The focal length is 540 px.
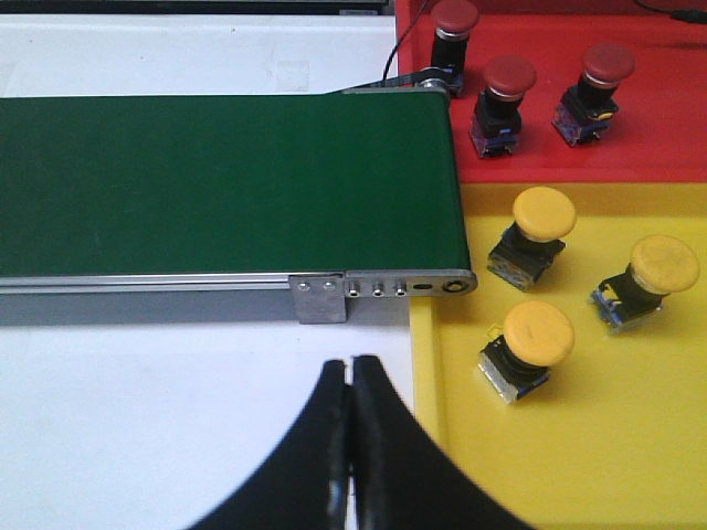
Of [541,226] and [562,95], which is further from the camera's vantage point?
[562,95]

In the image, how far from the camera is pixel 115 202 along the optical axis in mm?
354

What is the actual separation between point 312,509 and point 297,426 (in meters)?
0.02

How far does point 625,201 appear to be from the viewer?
41.6 centimetres

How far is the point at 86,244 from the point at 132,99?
0.398 feet

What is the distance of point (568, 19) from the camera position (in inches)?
21.49

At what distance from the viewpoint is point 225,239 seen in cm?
34.0

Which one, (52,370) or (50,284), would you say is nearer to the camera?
(50,284)

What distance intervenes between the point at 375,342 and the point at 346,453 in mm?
300

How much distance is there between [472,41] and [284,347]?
353 millimetres

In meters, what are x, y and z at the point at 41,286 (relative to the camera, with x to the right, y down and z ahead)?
(-0.186, 0.021, 0.331)

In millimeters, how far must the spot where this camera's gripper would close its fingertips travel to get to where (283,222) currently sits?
239

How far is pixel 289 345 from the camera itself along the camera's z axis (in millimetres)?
379

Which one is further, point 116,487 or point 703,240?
point 703,240

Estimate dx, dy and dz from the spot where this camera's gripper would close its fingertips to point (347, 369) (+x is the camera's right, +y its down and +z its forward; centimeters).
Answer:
(-0.4, 3.8, 20.8)

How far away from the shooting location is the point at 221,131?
0.38 m

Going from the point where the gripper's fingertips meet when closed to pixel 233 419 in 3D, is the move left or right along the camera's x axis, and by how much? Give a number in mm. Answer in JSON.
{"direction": "left", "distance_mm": 78}

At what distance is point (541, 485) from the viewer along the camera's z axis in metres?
0.33

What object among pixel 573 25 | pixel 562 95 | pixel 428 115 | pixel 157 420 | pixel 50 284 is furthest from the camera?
pixel 573 25

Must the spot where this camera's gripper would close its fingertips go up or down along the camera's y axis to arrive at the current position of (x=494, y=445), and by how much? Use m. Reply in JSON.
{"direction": "down", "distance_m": 0.088}

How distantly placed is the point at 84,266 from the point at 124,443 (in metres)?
0.12

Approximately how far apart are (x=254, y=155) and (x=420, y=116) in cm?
12.1

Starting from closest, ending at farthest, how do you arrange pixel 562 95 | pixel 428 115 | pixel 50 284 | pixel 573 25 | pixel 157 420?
pixel 50 284, pixel 157 420, pixel 428 115, pixel 562 95, pixel 573 25

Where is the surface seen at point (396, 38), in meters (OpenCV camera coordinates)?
(0.041, -0.192, 0.490)

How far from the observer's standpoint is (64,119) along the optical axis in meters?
0.39

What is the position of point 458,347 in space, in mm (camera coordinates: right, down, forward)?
(75, 65, 374)

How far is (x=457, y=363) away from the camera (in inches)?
14.49
